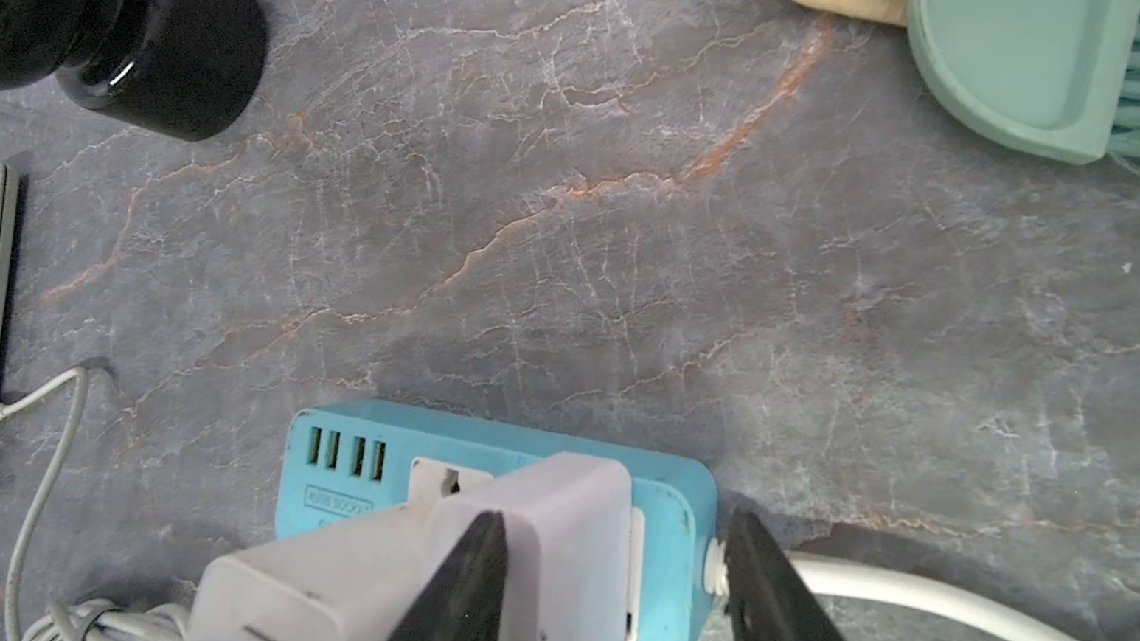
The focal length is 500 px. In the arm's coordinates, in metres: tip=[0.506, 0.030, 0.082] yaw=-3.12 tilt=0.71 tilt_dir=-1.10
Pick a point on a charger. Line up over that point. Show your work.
Charger: at (560, 499)
Going straight down, the gripper lands at: (667, 491)
Gap right in the picture ~ -0.011 m
Gap up in the picture ~ 0.007 m
Picture right, in the arm's axes = (cos(yaw), sin(yaw)) = (cos(-3.12), sin(-3.12)) = (-1.000, -0.022)
Picture up, in the arm's axes = (-sin(yaw), cos(yaw)) = (0.022, -1.000)
Move = gap right * picture right + gap up * picture up = -0.011 * (-1.000, -0.022) + 0.007 * (0.022, -1.000) = (0.011, -0.007) m
Goal = tip + move = (0.506, 0.030) + (0.011, -0.007) = (0.517, 0.023) m
Distance to move = sqrt(0.011**2 + (-0.007)**2) = 0.013 m
Lined up before moving (within 0.02 m)? 0.013 < 0.02, so yes
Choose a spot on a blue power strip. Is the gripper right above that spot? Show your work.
Blue power strip: at (329, 483)
Going straight down, the gripper lands at: (667, 491)
Gap right in the picture ~ -0.126 m
Gap up in the picture ~ -0.009 m
Picture right, in the arm's axes = (cos(yaw), sin(yaw)) = (cos(-3.12), sin(-3.12)) = (-1.000, -0.022)
Picture up, in the arm's axes = (-sin(yaw), cos(yaw)) = (0.022, -1.000)
Move = gap right * picture right + gap up * picture up = -0.126 * (-1.000, -0.022) + (-0.009) * (0.022, -1.000) = (0.126, 0.012) m
Goal = tip + move = (0.506, 0.030) + (0.126, 0.012) = (0.632, 0.042) m
Distance to move = sqrt(0.126**2 + 0.012**2) = 0.127 m
Lined up (within 0.02 m)? 0.127 >= 0.02, so no
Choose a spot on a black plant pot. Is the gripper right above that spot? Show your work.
Black plant pot: at (153, 40)
Going straight down, the gripper lands at: (667, 491)
Gap right in the picture ~ -0.244 m
Gap up in the picture ~ 0.170 m
Picture right, in the arm's axes = (cos(yaw), sin(yaw)) = (cos(-3.12), sin(-3.12)) = (-1.000, -0.022)
Picture up, in the arm's axes = (-sin(yaw), cos(yaw)) = (0.022, -1.000)
Move = gap right * picture right + gap up * picture up = -0.244 * (-1.000, -0.022) + 0.170 * (0.022, -1.000) = (0.248, -0.165) m
Goal = tip + move = (0.506, 0.030) + (0.248, -0.165) = (0.754, -0.135) m
Distance to move = sqrt(0.248**2 + (-0.165)**2) = 0.298 m
Lined up (within 0.02 m)? 0.298 >= 0.02, so no
